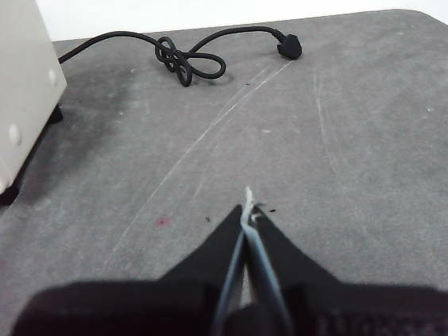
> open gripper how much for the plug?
0.034 m.
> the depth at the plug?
0.529 m.
